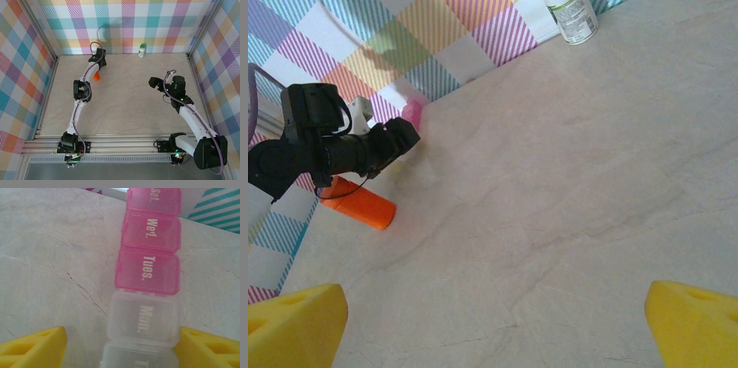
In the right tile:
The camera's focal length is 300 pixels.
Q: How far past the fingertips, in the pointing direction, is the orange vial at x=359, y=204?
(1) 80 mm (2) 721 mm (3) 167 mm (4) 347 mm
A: 4
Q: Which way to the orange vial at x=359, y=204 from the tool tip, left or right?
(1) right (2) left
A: 2
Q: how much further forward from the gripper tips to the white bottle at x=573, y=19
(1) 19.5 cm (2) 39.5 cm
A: 2
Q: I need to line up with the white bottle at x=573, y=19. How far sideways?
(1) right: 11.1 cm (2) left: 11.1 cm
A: 1
